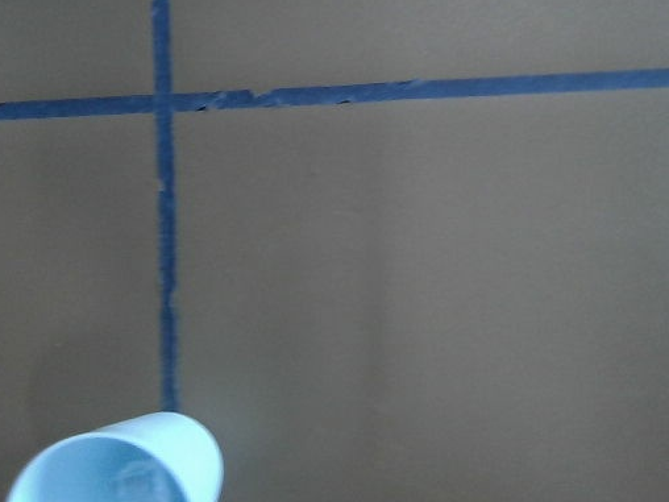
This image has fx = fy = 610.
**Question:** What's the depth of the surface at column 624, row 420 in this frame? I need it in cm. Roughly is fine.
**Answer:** Around 31 centimetres

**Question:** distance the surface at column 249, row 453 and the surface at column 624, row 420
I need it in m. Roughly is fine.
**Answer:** Around 0.19 metres

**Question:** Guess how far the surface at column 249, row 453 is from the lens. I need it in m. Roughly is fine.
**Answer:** Around 0.32 metres

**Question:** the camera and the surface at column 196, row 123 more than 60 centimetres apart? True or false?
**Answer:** False

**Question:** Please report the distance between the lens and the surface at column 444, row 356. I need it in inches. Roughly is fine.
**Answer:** Around 12 inches

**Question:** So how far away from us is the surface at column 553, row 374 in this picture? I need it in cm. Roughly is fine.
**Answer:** Around 31 centimetres

